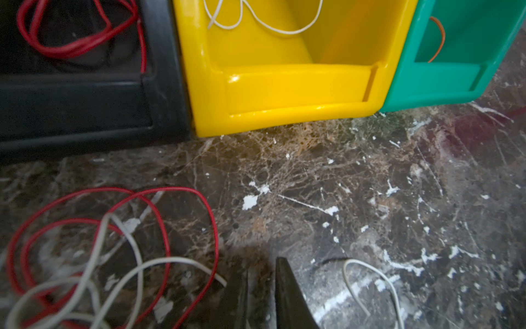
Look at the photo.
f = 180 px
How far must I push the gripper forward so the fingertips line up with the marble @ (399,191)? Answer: It's 5.7 cm.
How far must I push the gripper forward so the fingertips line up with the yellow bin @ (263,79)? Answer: It's 3.4 cm.
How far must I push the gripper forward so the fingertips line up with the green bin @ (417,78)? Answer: It's 7.2 cm.
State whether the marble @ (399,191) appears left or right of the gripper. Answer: Right, no doubt.
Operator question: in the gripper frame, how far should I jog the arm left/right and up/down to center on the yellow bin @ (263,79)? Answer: You'd move 0.1 cm right and 8.2 cm up.
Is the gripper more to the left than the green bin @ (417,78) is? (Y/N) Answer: Y.
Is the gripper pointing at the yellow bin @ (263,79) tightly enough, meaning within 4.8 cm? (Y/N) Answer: N.
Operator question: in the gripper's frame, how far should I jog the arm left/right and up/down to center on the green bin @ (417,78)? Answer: It's 10.5 cm right and 8.0 cm up in the gripper's frame.
